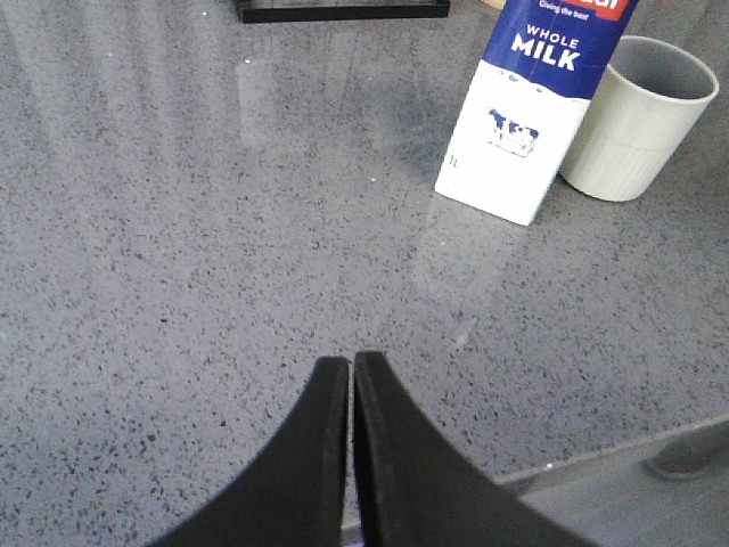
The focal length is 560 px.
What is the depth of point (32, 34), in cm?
47.7
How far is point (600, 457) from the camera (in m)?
0.30
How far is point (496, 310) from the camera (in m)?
0.36
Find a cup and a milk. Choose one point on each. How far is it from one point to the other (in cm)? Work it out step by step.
Cup: pixel (641, 116), depth: about 38.0 cm
Milk: pixel (533, 113), depth: about 35.2 cm
Gap across the image: about 8.1 cm
Depth gap = 38.0 - 35.2 = 2.8 cm
Distance = sqrt(gap across the image^2 + depth gap^2) = sqrt(8.1^2 + 2.8^2) = 8.6 cm
